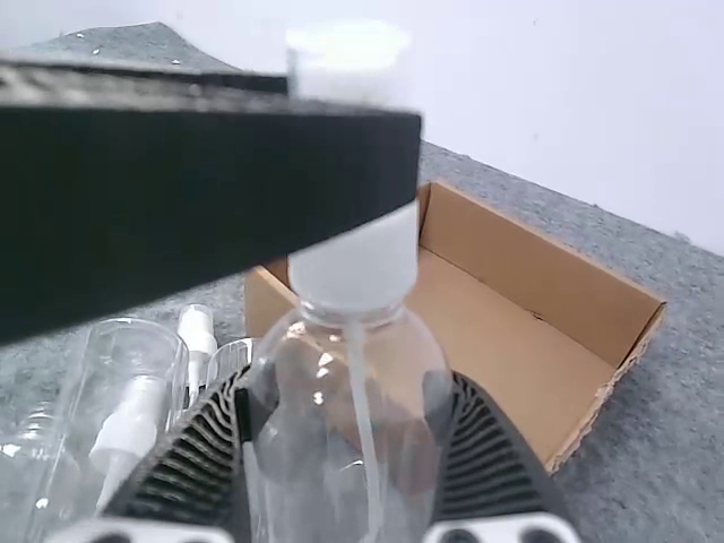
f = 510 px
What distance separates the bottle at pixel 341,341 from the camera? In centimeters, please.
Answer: 9.8 centimeters
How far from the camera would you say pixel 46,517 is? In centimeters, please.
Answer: 19.4 centimeters
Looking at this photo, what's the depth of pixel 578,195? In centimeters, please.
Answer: 44.3 centimeters
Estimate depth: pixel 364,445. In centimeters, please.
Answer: 10.3 centimeters
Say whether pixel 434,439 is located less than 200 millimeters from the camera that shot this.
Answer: yes
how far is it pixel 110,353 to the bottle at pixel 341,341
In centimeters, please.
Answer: 20.8 centimeters
